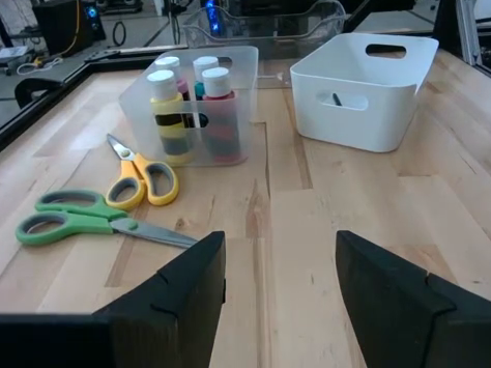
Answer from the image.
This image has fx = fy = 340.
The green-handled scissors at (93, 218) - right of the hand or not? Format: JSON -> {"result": false}
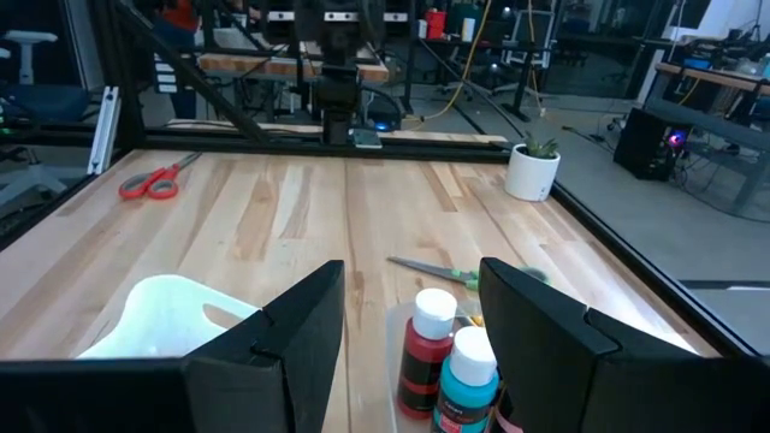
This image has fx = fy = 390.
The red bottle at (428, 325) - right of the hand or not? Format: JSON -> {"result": true}
